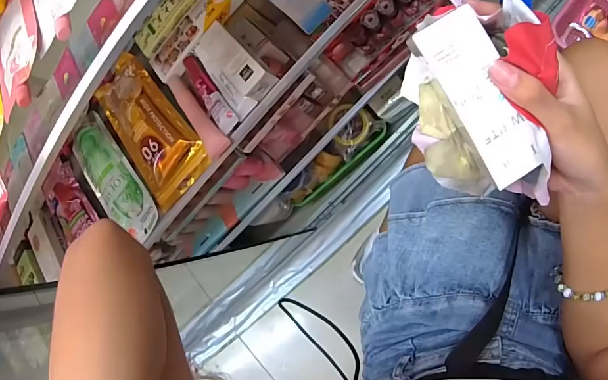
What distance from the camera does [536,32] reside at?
0.566 ft

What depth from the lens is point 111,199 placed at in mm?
471

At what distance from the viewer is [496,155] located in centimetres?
21.3

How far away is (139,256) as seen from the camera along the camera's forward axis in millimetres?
239

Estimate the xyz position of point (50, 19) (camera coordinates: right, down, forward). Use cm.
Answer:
(-18.5, -11.4, 23.0)

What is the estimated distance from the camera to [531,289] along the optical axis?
36.5 centimetres

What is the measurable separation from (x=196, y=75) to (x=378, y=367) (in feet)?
1.24

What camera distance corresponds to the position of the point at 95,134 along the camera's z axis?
1.544ft

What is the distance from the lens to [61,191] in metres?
0.49

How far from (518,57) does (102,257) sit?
0.830 feet

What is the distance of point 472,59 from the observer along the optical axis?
20.1 centimetres

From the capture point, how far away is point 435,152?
248 mm

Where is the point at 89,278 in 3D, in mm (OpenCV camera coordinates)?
(-116, 51, 194)

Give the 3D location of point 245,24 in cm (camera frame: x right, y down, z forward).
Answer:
(-7.2, -19.7, 45.6)
